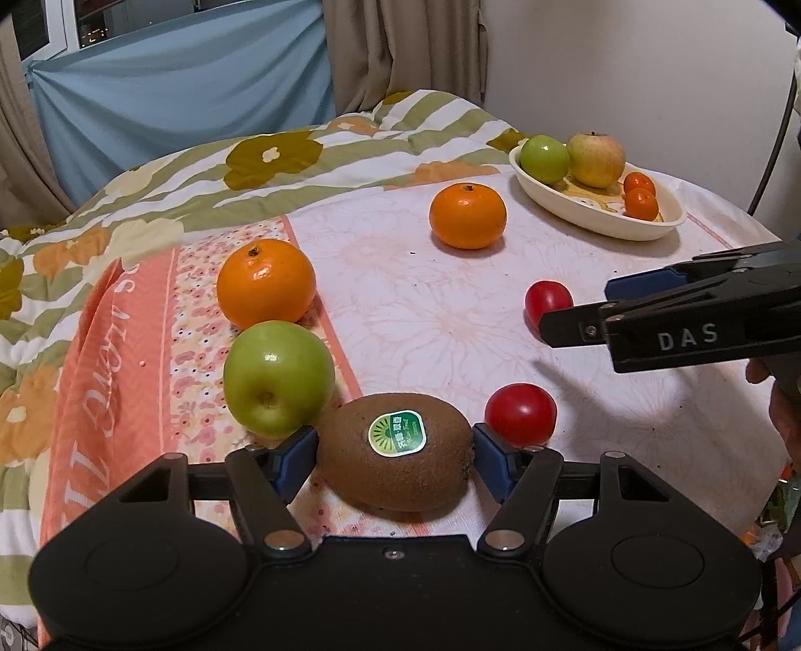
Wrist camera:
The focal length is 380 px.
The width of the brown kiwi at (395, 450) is 2 inches.
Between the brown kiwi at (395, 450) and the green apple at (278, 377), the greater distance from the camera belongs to the green apple.
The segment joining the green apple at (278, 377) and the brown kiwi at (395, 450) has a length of 2 inches.
